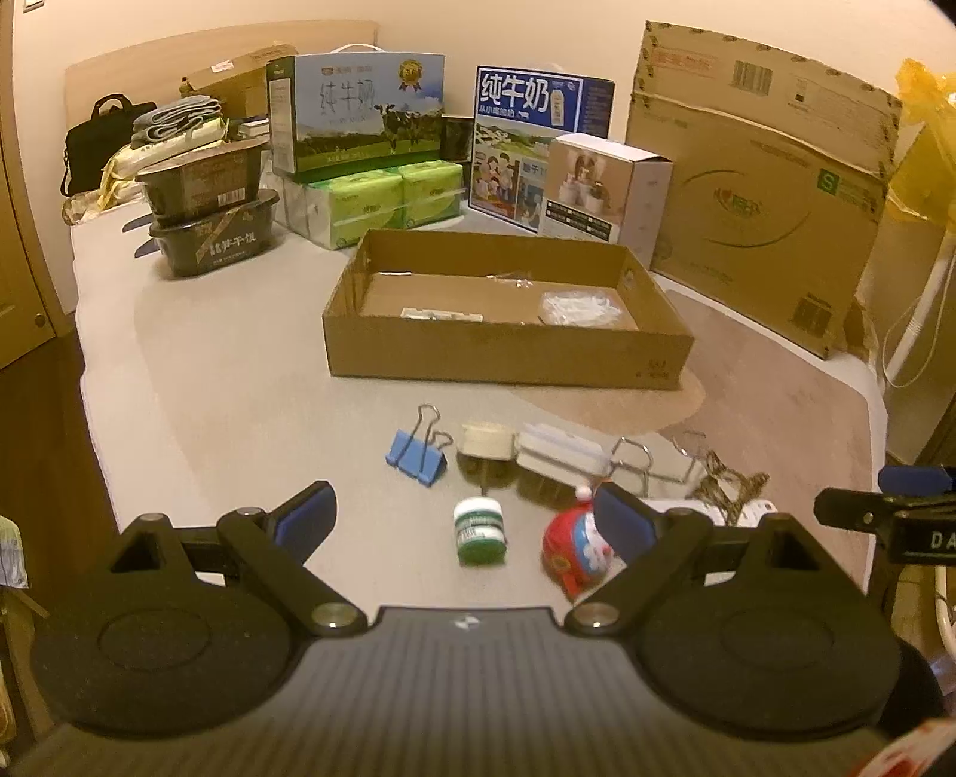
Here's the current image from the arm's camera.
1 centimetre wide hole, the small round green-and-white jar pass or not
Answer: no
Which has the larger distance to the camera, the table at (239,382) or the cream round plug?
Answer: the table
How far is the flat white rectangular case at (559,454) away from the table? I need it in centimetres. Roughly is fine.
Answer: 29 centimetres
Depth of the glossy red-and-white toy from the viewer? I need it in centimetres. Roughly is fine.
Answer: 23 centimetres
In three-dimensional space, how far apart are the cream round plug at (487,441) and the small round green-and-white jar at (480,532)? I need it in centimetres. Roughly is fine.
Answer: 7 centimetres
